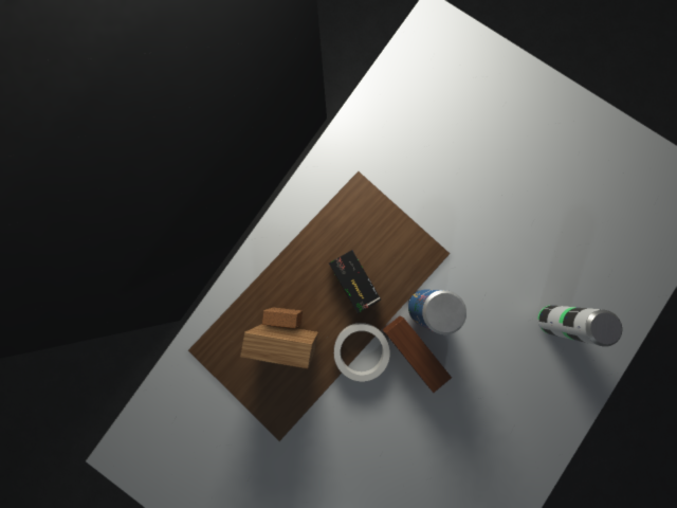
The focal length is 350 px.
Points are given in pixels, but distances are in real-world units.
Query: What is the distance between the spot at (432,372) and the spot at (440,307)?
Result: 0.136 m
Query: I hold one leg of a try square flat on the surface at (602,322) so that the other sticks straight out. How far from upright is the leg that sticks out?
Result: 0 deg
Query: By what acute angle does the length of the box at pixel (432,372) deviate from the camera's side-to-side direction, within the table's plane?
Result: 51 deg
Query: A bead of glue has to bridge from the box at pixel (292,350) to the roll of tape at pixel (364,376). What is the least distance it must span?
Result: 0.034 m
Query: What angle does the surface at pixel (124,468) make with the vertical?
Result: 90 deg
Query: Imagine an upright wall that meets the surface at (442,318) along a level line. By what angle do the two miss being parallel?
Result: 90 deg
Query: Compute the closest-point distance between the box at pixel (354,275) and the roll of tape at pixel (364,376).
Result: 0.020 m
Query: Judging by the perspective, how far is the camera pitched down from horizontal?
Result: 85 deg
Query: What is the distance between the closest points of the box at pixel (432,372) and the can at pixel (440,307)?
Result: 0.013 m
